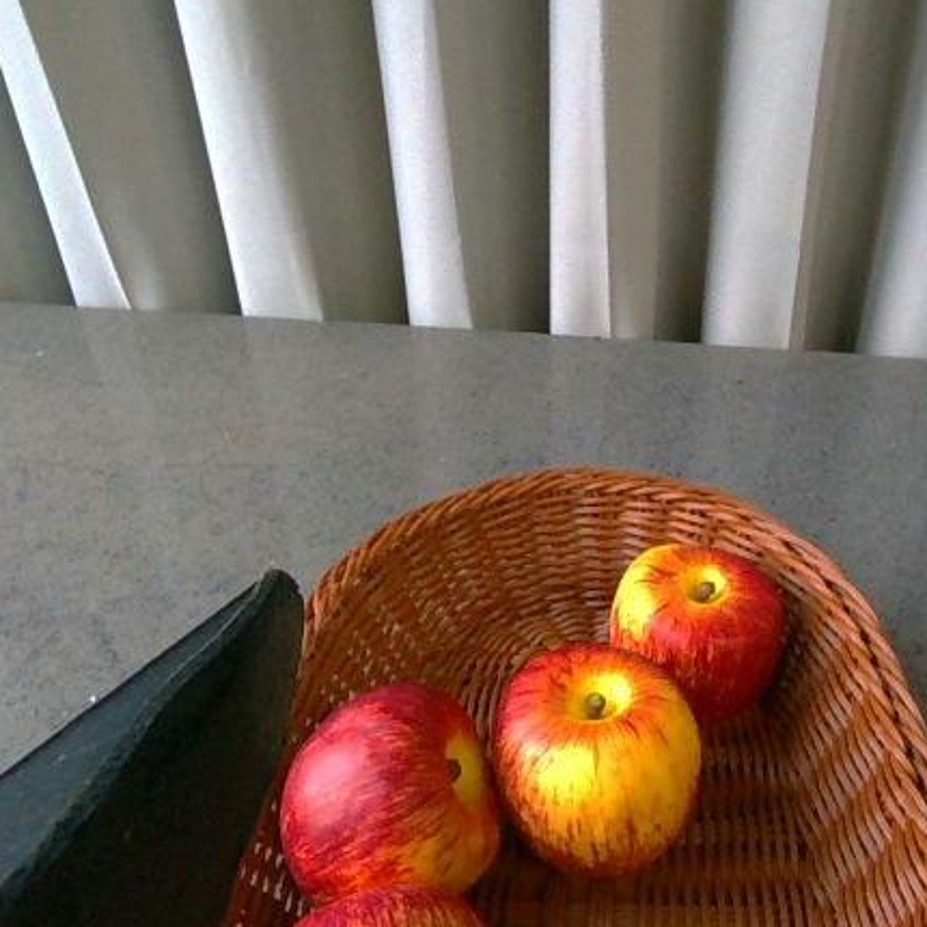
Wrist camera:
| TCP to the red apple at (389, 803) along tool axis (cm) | 8.4 |
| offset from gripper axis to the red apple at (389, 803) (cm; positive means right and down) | -6.0, 15.3 |
